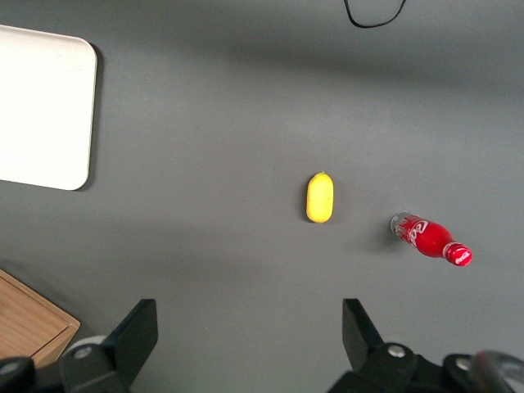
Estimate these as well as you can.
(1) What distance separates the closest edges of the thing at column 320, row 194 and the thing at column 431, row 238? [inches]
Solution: 4.6 in
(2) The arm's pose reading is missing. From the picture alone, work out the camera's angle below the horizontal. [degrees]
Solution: 82°
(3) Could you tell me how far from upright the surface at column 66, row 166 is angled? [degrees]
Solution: 90°
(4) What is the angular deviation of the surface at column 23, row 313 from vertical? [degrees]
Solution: 10°
